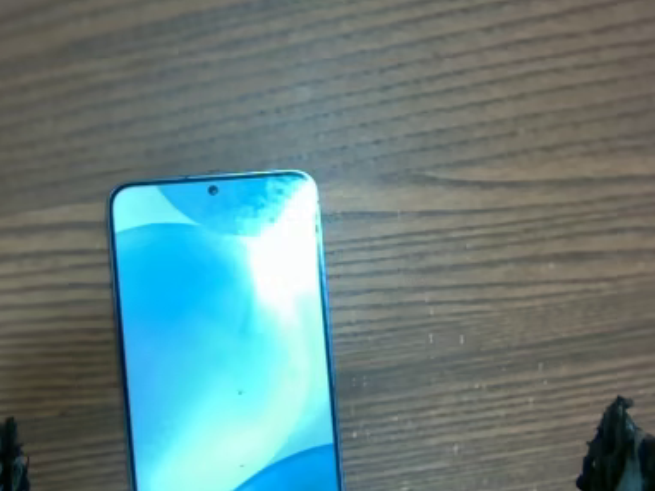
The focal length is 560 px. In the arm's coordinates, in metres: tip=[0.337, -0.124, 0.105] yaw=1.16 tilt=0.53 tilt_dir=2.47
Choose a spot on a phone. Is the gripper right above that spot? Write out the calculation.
Phone: pixel (228, 380)
Going straight down, the gripper lands at: (241, 365)
Error right in the picture ≈ -0.005 m
Error up in the picture ≈ -0.006 m
Picture right, in the arm's axes = (cos(yaw), sin(yaw)) = (cos(1.16), sin(1.16)) = (0.399, 0.917)
Picture up, in the arm's axes = (-sin(yaw), cos(yaw)) = (-0.917, 0.399)
Move = error right × picture right + error up × picture up = -0.005 × (0.399, 0.917) + (-0.006) × (-0.917, 0.399) = (0.004, -0.007) m
New position = tip + move = (0.337, -0.124) + (0.004, -0.007) = (0.341, -0.131) m
Length of the move = √(0.004² + (-0.007)²) = 0.008 m
Lined up (within 0.02 m)? 0.008 < 0.02, so yes
